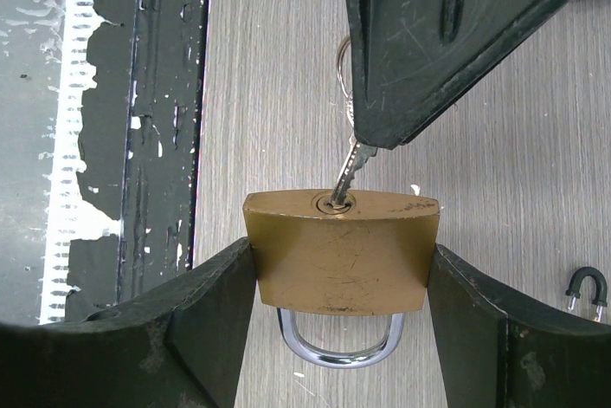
width of the yellow padlock: 2.6 inches
